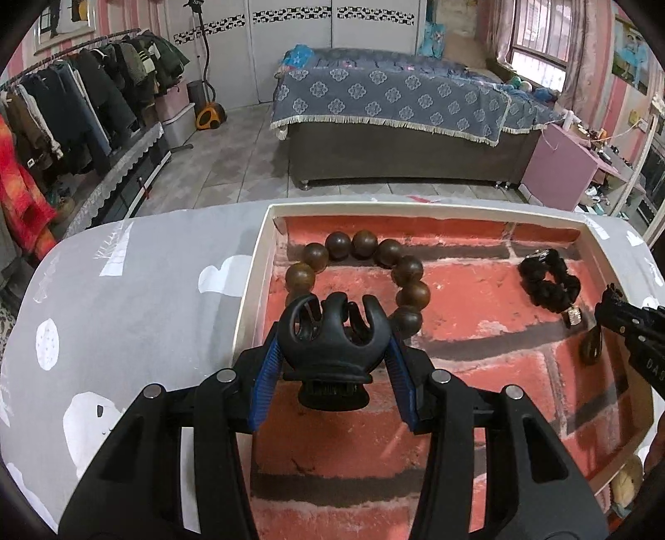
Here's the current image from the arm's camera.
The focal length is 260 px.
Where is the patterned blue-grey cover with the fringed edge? It is spread on top of the bed.
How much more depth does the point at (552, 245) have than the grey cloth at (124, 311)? 4.0 cm.
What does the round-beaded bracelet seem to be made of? Dark brown wood
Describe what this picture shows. A black gripper reaches over a shallow brick-patterned tray holding a beaded bracelet and a dark braided item, in a bedroom with a bed and a rack of clothes.
